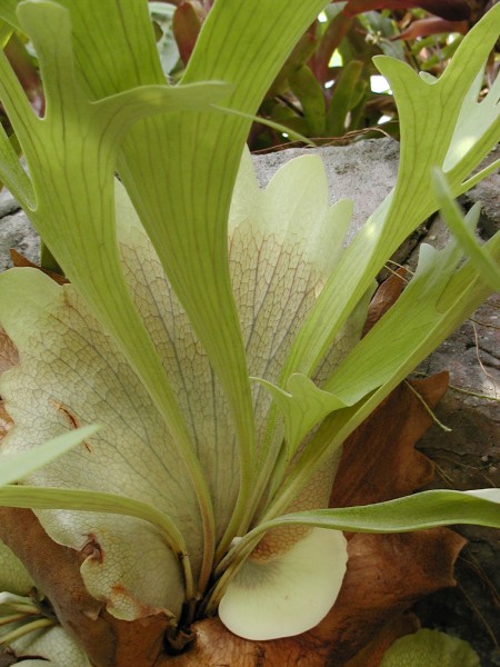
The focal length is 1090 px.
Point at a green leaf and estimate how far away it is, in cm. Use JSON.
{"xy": [301, 407], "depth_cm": 67.9}
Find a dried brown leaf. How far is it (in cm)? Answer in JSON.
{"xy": [389, 448], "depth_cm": 81.3}
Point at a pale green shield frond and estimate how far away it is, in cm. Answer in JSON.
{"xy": [182, 361], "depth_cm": 77.2}
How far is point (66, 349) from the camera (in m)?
0.76
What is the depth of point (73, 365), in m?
0.76
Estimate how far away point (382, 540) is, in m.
0.78
